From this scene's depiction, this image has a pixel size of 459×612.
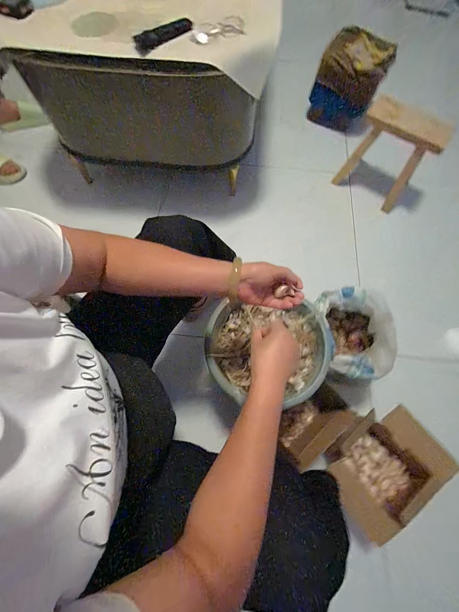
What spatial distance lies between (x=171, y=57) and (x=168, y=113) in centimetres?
16.4

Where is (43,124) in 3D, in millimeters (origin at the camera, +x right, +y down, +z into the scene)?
(-805, -786, 1040)

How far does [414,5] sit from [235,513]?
7.719 ft

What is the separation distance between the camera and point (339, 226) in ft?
3.65

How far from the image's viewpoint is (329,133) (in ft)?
3.63

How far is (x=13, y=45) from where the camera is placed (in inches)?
22.31

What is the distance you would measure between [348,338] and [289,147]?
0.99m

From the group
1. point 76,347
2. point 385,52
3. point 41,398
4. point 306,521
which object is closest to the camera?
point 41,398

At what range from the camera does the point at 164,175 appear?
936mm

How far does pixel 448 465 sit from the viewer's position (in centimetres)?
53.8

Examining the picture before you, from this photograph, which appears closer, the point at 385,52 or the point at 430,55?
the point at 385,52

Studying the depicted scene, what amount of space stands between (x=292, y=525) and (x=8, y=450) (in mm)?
379

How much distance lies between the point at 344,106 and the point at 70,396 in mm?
1361

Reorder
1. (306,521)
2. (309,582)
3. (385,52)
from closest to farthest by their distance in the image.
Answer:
(309,582), (306,521), (385,52)

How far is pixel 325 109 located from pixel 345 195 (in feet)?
1.26

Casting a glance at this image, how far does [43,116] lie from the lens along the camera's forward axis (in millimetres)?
1030

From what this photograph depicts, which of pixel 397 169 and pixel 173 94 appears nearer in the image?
pixel 173 94

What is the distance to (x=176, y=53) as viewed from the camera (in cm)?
54.8

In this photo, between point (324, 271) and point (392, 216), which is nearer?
point (392, 216)

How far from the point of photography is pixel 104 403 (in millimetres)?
233

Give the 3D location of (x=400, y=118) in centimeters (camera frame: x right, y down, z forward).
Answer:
(54.8, -59.9, 77.0)

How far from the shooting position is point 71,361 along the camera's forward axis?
23.5cm

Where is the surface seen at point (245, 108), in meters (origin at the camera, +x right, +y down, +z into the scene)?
(0.046, -0.572, 0.696)
